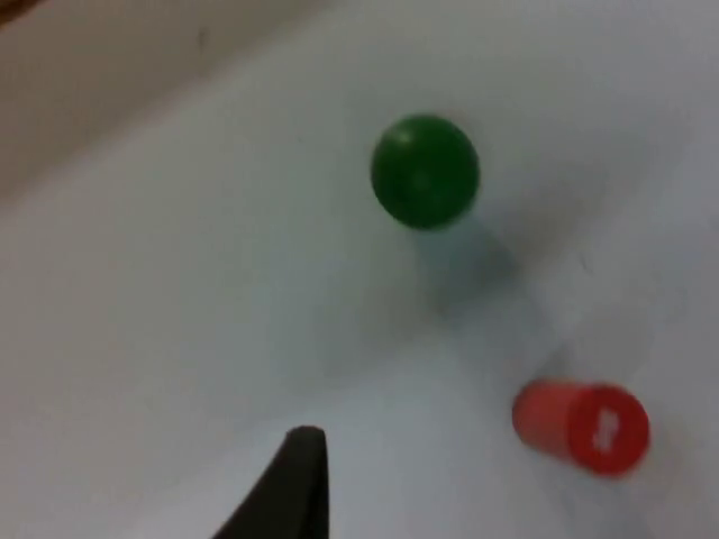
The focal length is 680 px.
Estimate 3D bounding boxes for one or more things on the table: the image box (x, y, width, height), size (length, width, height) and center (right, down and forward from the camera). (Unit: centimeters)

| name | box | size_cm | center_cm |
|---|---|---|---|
| red cylinder | [512, 380, 138, 96] | [3.2, 2.8, 6.3] | [7.8, 5.8, 25.6] |

